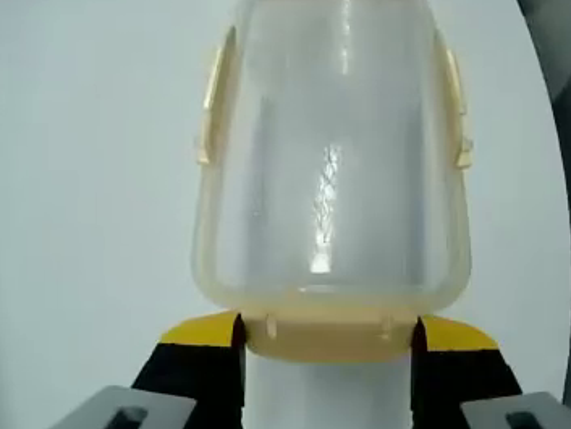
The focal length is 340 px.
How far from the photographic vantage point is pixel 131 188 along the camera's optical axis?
25.1 cm

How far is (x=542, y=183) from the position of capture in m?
0.20

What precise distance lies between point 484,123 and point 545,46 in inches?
6.05

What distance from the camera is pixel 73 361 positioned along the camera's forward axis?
0.751ft

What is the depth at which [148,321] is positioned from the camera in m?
0.23

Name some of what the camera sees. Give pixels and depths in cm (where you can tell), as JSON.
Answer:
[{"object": "clear plastic container", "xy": [334, 146]}, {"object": "white table", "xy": [46, 130], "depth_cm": 28.4}]

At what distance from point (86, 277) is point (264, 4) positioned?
0.781ft

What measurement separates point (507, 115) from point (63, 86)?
0.42 meters

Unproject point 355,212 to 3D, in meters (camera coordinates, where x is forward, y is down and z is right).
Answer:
(0.175, -0.001, 0.036)

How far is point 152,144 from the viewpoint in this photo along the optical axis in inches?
10.08

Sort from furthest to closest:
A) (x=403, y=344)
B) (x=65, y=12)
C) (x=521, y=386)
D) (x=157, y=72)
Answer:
(x=65, y=12) → (x=157, y=72) → (x=521, y=386) → (x=403, y=344)

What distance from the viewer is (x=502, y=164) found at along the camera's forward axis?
210 mm

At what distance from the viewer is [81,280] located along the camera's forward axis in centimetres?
24.2

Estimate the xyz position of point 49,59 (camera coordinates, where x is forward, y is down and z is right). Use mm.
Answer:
(312, -167, -296)

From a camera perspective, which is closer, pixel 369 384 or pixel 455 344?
pixel 455 344

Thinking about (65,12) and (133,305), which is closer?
(133,305)

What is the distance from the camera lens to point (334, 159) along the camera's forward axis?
0.594ft
